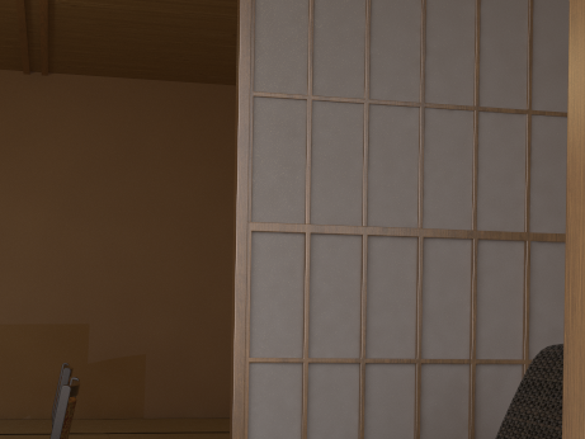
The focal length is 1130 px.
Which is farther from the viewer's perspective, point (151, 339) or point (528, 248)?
point (151, 339)

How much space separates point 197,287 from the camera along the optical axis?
27.6 ft

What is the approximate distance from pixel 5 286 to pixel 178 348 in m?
1.31

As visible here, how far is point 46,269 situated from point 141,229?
2.44ft

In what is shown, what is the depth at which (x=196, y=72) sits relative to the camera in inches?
322

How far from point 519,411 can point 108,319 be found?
646 centimetres

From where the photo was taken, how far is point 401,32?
3.53 m

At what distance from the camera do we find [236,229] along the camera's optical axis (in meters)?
2.48

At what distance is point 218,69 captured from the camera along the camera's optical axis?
8.02m

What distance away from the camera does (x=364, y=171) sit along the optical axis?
101 inches

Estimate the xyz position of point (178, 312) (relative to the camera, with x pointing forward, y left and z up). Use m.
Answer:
(8.37, 0.85, -0.69)

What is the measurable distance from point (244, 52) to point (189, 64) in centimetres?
545

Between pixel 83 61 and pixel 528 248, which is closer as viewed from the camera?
pixel 528 248

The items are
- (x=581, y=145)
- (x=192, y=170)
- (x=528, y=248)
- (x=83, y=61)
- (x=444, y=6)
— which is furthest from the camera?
(x=192, y=170)

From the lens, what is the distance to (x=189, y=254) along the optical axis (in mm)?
8414

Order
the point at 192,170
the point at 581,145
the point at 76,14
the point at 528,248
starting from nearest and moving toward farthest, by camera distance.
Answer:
the point at 581,145, the point at 528,248, the point at 76,14, the point at 192,170

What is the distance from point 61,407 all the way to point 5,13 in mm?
3475

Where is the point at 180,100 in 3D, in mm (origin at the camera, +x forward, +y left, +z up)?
(8493, 827, 875)

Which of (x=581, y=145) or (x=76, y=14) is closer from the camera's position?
(x=581, y=145)

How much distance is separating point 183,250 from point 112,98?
1.22m

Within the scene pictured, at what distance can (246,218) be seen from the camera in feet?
8.16

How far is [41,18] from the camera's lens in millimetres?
6674

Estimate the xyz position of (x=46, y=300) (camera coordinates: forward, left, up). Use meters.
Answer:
(8.17, 1.77, -0.59)
